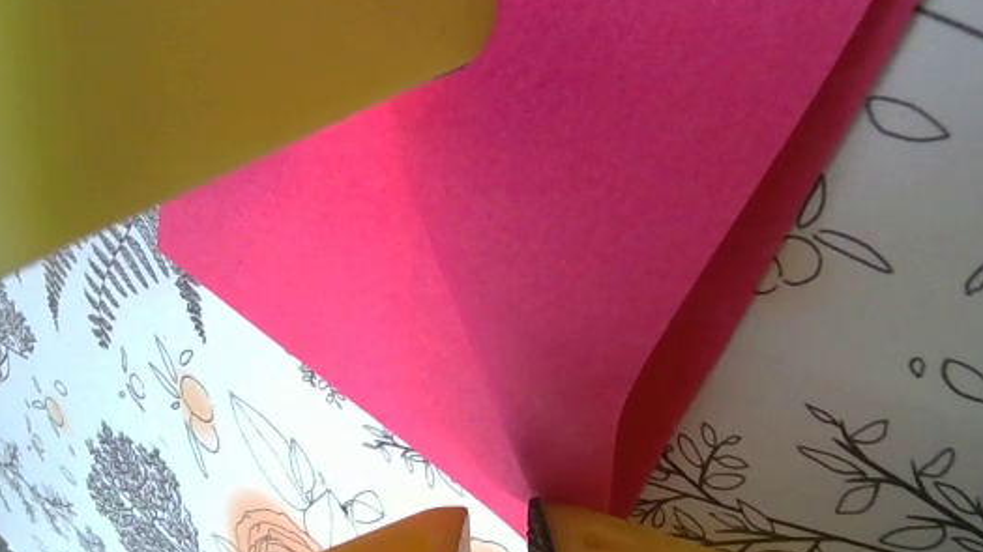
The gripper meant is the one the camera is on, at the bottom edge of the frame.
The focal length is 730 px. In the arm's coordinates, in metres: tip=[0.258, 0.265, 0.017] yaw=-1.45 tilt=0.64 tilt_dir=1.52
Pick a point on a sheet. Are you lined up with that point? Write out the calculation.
Sheet: pixel (641, 148)
Going straight down, the gripper lands at: (530, 513)
Gap right in the image ≈ 0.014 m
Gap up in the image ≈ 0.051 m
Image right, in the arm's axes = (cos(yaw), sin(yaw)) = (cos(-1.45), sin(-1.45)) = (0.121, -0.993)
Image up, in the arm's axes = (-sin(yaw), cos(yaw)) = (0.993, 0.121)
Move = gap right × image right + gap up × image up = 0.014 × (0.121, -0.993) + 0.051 × (0.993, 0.121) = (0.052, -0.008) m
Goal = tip + move = (0.258, 0.265) + (0.052, -0.008) = (0.310, 0.257) m
Distance to move = √(0.052² + (-0.008)²) = 0.053 m
Lined up (within 0.02 m)? 0.053 ≥ 0.02, so no
